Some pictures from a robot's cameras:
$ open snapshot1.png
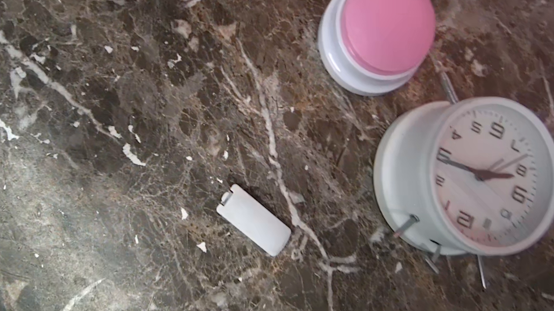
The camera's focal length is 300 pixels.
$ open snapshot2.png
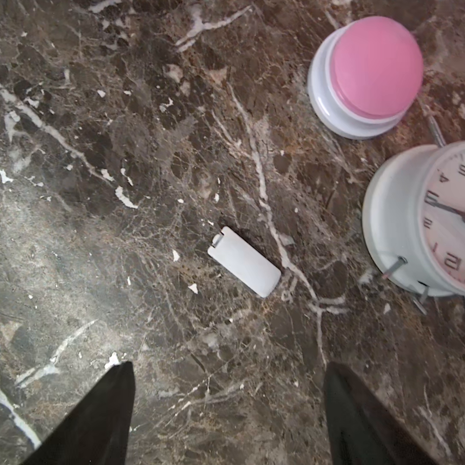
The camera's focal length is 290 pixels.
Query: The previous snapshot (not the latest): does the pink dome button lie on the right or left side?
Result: right
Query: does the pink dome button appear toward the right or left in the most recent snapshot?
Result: right
